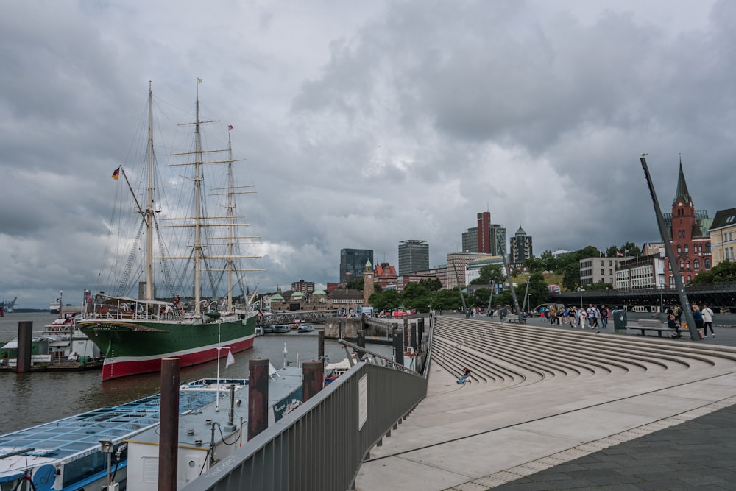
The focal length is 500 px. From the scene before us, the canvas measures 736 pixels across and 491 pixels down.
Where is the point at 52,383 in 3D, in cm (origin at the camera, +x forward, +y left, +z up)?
(3966, 2519, -1099)

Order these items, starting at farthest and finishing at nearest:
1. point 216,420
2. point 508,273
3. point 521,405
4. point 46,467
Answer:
point 508,273
point 216,420
point 46,467
point 521,405

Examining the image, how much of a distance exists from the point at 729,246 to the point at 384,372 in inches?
3545

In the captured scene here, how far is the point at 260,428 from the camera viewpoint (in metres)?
12.0

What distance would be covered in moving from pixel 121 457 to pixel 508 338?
92.0 ft

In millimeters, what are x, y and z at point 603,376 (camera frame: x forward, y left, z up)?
(15383, -7287, -4060)

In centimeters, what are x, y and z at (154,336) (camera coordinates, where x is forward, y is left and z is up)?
(4706, 2027, -858)

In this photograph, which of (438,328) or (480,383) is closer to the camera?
(480,383)

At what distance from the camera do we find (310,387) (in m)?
8.18

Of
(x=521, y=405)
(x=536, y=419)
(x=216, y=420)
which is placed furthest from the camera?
(x=216, y=420)

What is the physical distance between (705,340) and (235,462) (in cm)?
2364

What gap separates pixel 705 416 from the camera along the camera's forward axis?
7.81 m

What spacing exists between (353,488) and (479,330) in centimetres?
4429

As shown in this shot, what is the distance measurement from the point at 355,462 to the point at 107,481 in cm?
1023

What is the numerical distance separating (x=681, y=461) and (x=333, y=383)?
13.8ft

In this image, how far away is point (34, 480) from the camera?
1218 centimetres

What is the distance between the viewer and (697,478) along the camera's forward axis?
17.1 feet

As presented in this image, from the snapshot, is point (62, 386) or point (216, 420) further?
point (62, 386)

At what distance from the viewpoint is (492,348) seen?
35.1 meters

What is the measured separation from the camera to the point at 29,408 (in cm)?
3041

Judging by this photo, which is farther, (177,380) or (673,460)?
(177,380)

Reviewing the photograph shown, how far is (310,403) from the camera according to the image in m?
4.01

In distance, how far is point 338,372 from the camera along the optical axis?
3066 centimetres
